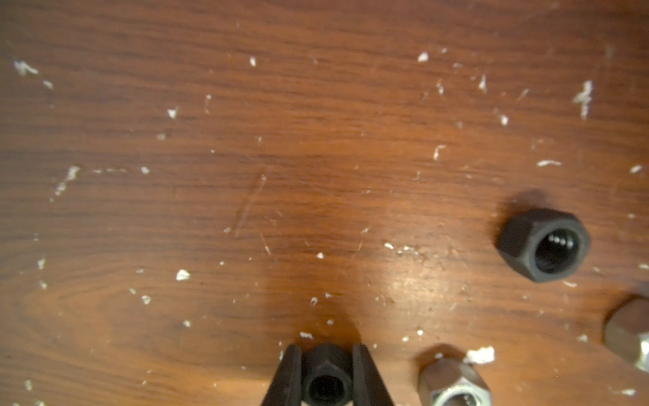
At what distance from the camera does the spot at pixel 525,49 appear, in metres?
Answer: 0.068m
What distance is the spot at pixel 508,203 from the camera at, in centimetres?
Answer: 7.9cm
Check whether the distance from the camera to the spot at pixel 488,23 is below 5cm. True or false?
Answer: false
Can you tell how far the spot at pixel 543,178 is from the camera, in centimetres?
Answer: 7.8cm
